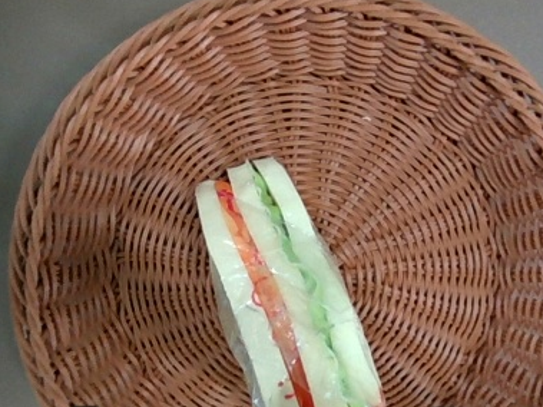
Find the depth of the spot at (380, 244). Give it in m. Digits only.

0.301

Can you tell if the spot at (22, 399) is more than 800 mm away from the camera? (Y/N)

N

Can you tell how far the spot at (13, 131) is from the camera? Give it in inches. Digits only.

13.0

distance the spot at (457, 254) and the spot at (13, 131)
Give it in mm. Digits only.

261

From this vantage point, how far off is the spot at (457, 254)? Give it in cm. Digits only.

30.1

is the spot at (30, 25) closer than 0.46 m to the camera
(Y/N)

Y

